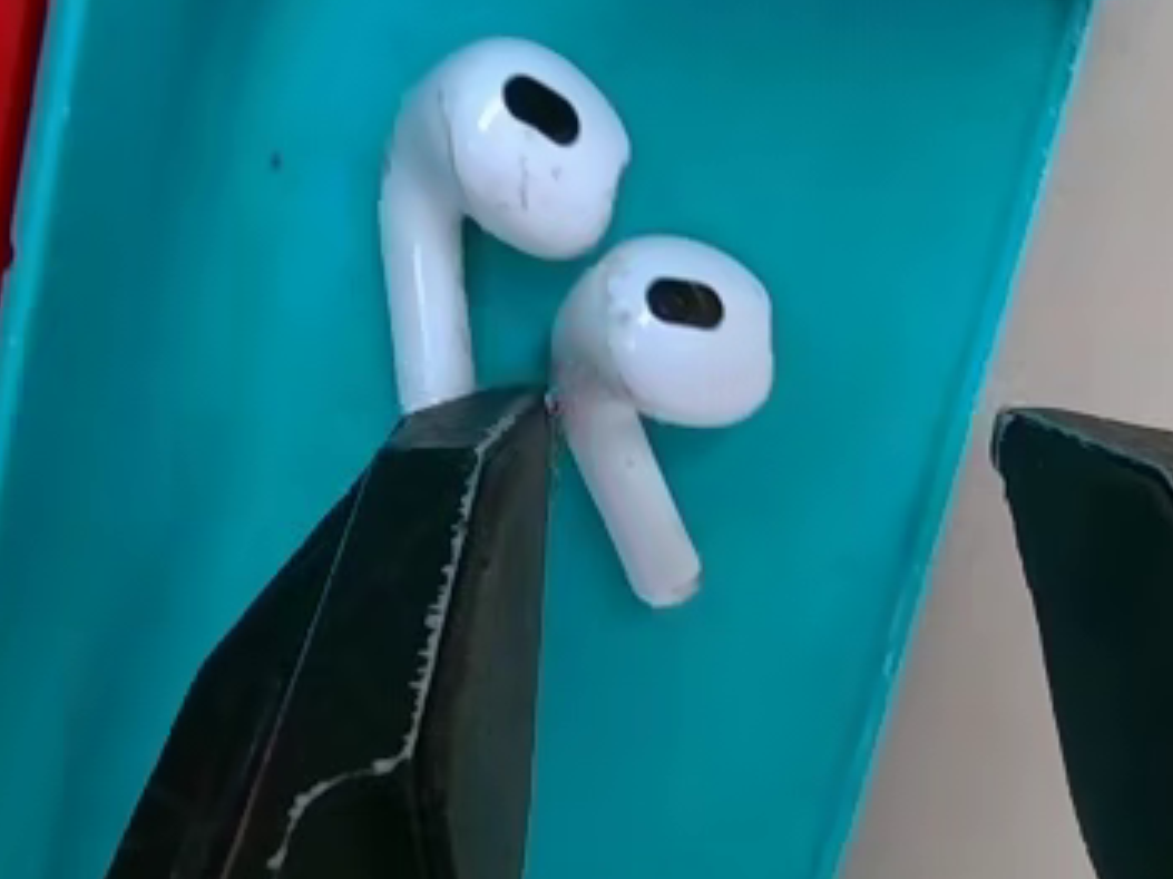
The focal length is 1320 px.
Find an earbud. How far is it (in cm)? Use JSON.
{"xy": [509, 142], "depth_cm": 11.3}
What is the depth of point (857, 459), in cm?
14.0
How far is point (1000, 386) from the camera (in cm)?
14.4
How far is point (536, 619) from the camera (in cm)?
10.3
